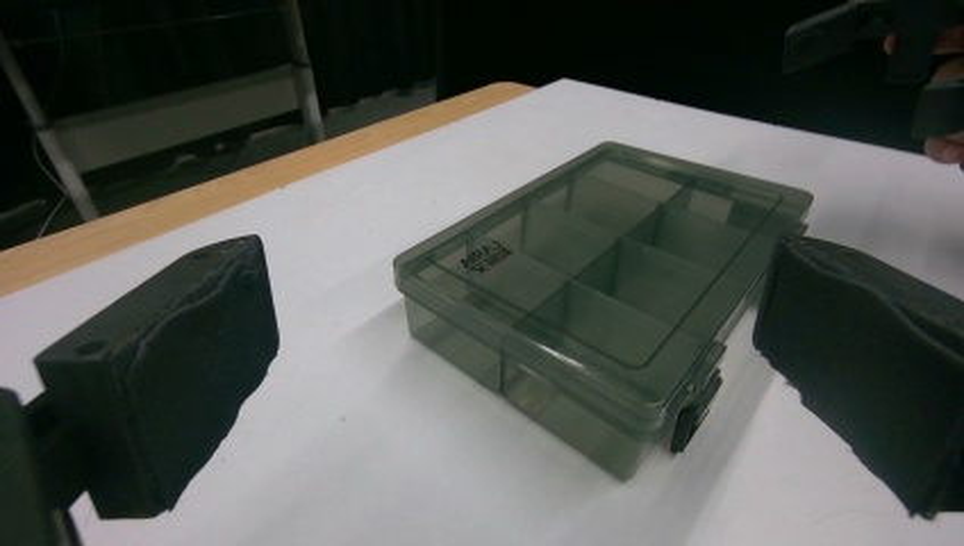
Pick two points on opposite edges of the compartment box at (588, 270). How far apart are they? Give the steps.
Actual size ≈ 13.4 cm
Edges: (479, 213), (722, 340)
Size in the image = sqrt((722 - 479)^2 + (340 - 213)^2) = 274 px
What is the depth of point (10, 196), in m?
1.441
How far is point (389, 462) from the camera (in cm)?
19.9
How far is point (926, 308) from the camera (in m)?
0.064
